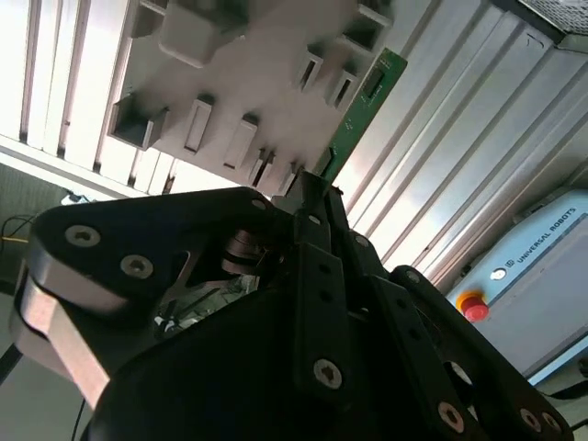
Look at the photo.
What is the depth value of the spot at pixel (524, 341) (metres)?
0.500 metres
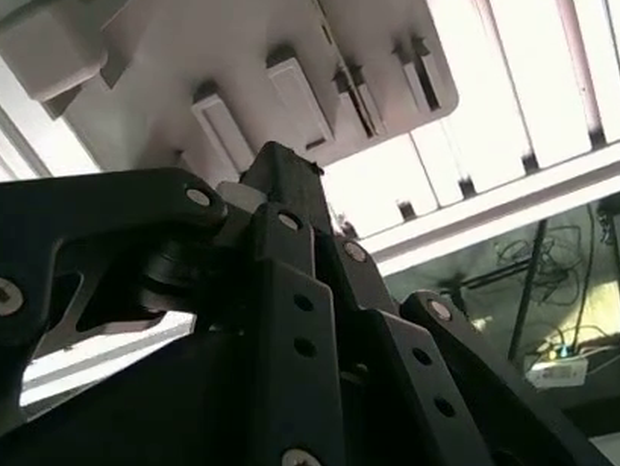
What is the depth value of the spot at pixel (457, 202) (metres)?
0.399 metres
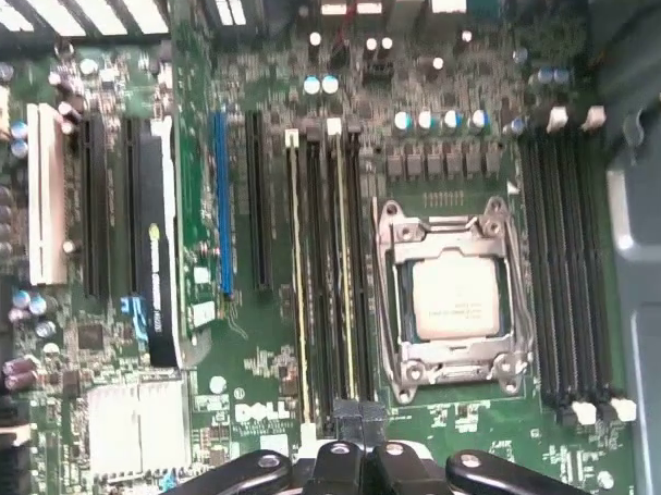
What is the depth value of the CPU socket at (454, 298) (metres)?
0.217 metres
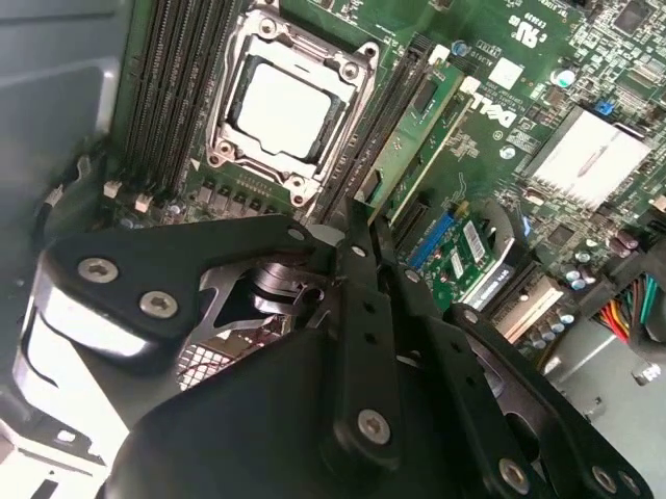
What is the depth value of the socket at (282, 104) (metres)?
0.222 metres
